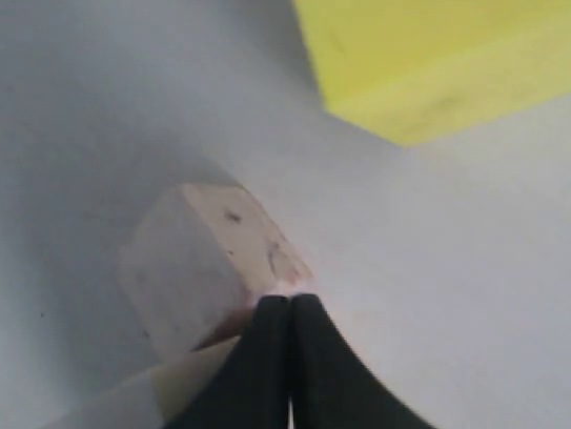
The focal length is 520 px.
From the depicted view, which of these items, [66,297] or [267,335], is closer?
[267,335]

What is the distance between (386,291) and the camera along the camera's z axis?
0.161 m

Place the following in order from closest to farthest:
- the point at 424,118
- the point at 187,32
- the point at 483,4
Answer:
the point at 483,4
the point at 424,118
the point at 187,32

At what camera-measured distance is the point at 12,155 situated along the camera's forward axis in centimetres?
24.9

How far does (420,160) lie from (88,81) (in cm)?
14.9

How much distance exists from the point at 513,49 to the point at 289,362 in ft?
0.233

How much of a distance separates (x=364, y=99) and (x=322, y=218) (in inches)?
2.86

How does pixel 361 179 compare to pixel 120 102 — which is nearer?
pixel 361 179

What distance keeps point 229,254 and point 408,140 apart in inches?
2.39

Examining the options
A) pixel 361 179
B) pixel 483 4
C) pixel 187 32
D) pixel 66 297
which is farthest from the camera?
pixel 66 297

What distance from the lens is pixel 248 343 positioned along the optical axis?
94 mm

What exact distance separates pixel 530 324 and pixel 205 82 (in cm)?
13.5

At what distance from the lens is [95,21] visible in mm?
221

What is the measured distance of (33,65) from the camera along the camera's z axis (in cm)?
24.1

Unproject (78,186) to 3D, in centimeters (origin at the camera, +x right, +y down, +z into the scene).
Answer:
(-9.1, -1.2, 22.7)

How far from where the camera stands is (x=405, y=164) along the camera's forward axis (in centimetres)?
15.8

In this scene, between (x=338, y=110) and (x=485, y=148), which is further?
(x=485, y=148)

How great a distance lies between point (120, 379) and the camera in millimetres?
215

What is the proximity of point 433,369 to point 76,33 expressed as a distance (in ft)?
0.651

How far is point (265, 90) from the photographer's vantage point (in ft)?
0.594

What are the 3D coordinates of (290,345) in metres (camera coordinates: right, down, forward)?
(0.001, 0.024, 0.098)

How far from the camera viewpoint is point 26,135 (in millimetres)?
244

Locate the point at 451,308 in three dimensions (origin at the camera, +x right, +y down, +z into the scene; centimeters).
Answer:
(4.8, 2.7, 15.2)
